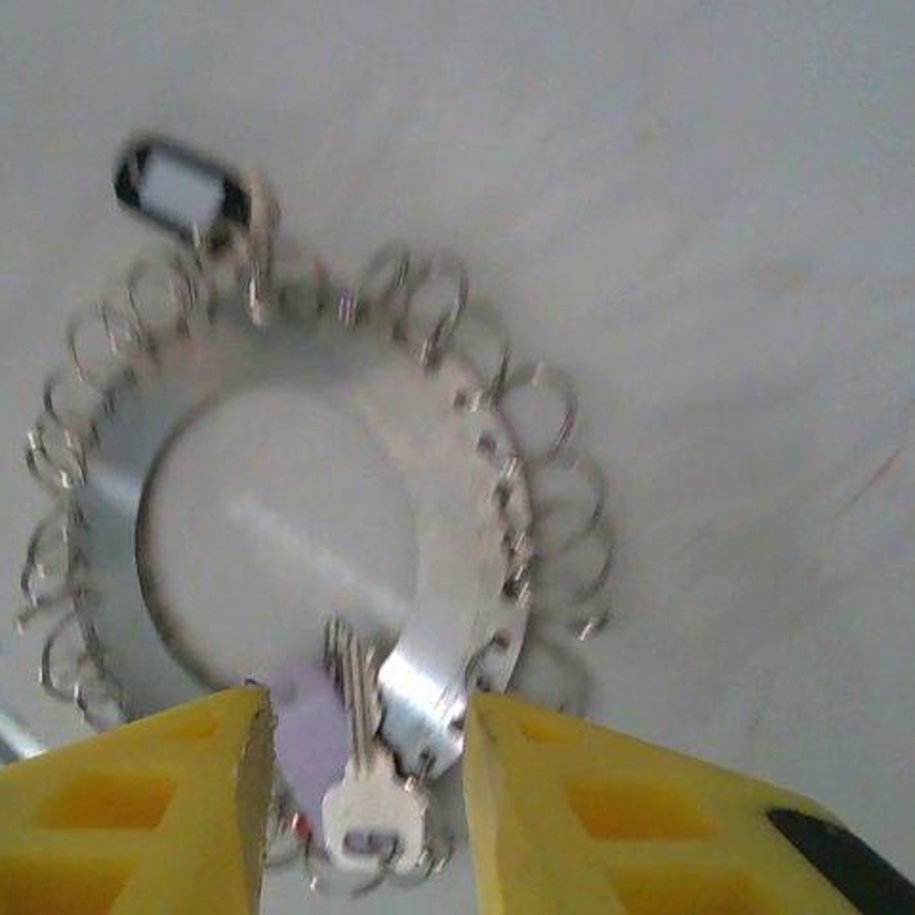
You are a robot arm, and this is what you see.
Q1. How far forward, along the gripper's axis, is the lilac-headed key near (311, 740) from the tips of the jaws? Tell me briefly.
A1. 6.6 centimeters forward.

Q2. find the forward offset of the silver key near (374, 797) from the fingertips along the tool axis
Tell me briefly.
A2. Something like 5.8 centimeters.

Q3. how far should the hand go to the side and up or down to be in front of the lilac-headed key near (311, 740)
Tell me briefly.
A3. Slide 1.4 centimeters to the left and 7.5 centimeters down.

Q4. Can you confirm the jaws are lined up with the silver key near (374, 797) to within 4 centimeters? Answer yes or no.
A4. no

